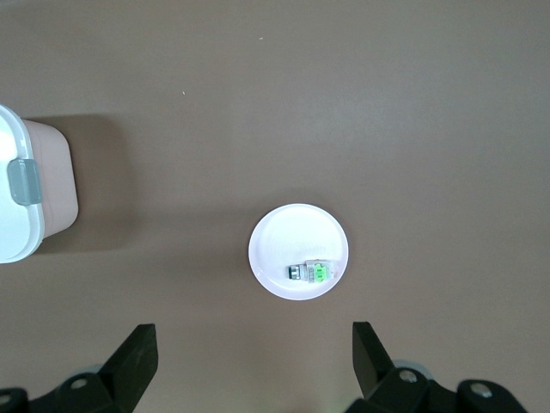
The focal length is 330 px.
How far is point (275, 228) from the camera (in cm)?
62.0
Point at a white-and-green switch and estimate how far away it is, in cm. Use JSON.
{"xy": [309, 273], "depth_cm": 61.6}
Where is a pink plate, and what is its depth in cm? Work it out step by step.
Position in the image: (297, 232)
Opposite edges: (248, 252), (348, 252)
Size in the image = 348 - 248 = 100 px
Actual size ≈ 18.5 cm
Distance = focal length · actual size / size in the image = 330 · 18.5 / 100 = 61.0 cm
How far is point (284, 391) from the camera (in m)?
0.678
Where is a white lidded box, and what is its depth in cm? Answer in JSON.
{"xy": [26, 224], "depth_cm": 48.1}
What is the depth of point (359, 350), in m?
0.139
